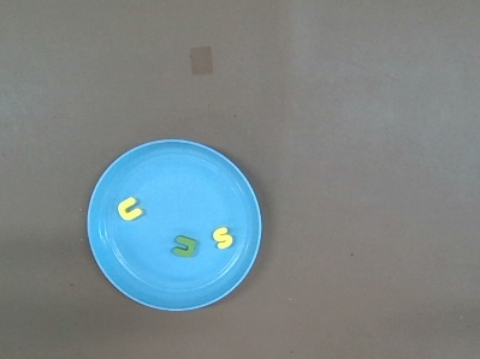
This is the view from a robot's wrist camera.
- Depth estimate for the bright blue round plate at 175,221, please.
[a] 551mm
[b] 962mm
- a
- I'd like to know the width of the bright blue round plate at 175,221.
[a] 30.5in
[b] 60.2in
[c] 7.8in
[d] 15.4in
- c
